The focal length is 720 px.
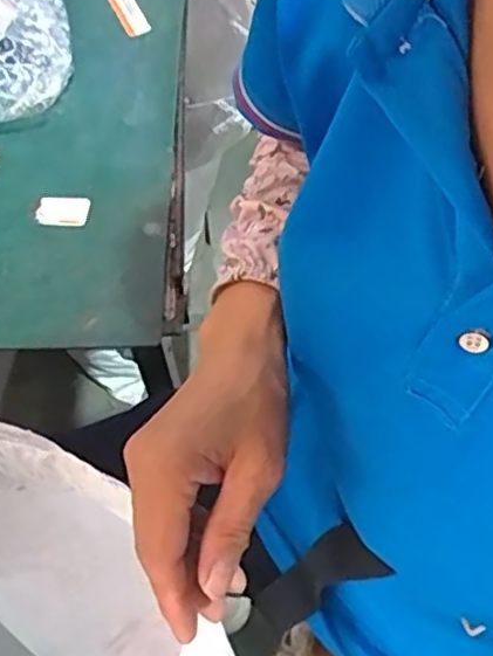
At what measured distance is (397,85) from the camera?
20.1 centimetres

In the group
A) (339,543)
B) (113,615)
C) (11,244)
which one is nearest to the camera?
(339,543)

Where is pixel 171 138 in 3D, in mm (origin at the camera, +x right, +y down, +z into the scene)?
(-68, -172, 645)

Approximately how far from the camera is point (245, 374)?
34.8 cm

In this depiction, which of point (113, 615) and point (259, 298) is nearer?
point (259, 298)

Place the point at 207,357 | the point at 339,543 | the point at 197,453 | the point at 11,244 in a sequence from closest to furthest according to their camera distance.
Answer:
the point at 197,453 → the point at 207,357 → the point at 339,543 → the point at 11,244

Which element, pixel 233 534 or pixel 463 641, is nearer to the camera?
pixel 233 534

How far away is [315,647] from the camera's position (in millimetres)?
556

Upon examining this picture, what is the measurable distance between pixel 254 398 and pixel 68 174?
37.9 cm

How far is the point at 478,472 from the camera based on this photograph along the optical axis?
0.27 m

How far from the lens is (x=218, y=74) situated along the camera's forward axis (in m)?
1.01

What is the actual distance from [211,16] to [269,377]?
29.60 inches

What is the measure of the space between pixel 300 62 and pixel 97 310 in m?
0.32

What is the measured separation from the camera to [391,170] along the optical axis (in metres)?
0.24

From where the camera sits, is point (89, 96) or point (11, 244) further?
point (89, 96)

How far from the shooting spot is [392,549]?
0.38 metres

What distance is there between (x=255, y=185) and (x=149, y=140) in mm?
257

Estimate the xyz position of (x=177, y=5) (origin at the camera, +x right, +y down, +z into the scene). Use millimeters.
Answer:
(-72, -336, 731)

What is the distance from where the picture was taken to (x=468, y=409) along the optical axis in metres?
0.26

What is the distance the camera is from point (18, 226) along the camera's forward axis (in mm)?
616

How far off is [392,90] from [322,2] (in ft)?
0.26

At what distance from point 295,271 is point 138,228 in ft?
0.98

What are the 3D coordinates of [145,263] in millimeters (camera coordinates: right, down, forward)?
(-81, -52, 578)
